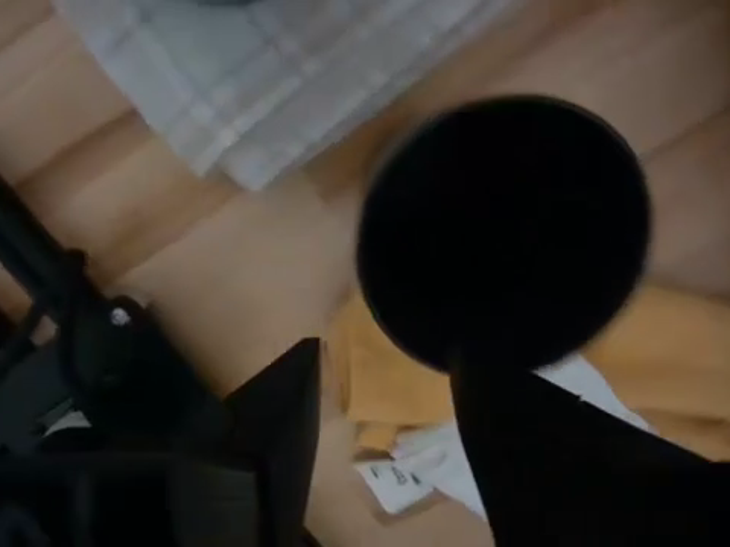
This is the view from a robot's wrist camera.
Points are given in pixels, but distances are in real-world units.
point (592,389) → point (57,430) length	26.3 centimeters
real distance point (190,58) to point (280,61)	3.6 centimeters
viewer distance to point (592,389)	23.7 centimeters
point (26,123) depth from viewpoint	22.1 centimeters
point (190,58) depth estimate	19.5 centimeters
depth offset point (57,430) relative to point (367,25)	4.0 centimeters
